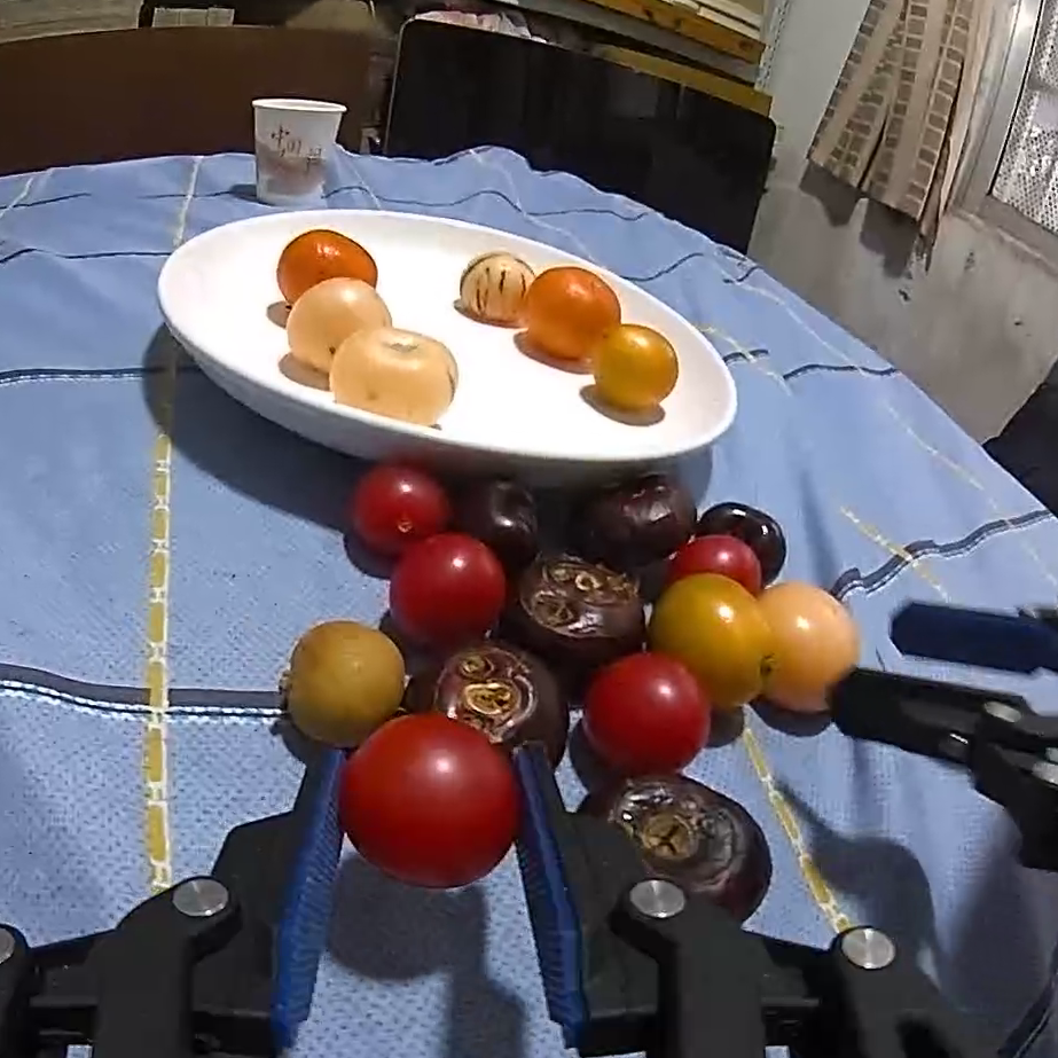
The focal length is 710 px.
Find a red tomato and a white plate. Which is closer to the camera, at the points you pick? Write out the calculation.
Red tomato: at (425, 791), depth ~ 10.8 cm
White plate: at (522, 418), depth ~ 27.4 cm
Comparison: 10.8 < 27.4
Answer: red tomato
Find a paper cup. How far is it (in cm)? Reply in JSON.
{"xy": [292, 130], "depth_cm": 43.5}
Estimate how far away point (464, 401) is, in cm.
27.6
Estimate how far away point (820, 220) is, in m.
1.390
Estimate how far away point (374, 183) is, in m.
0.554
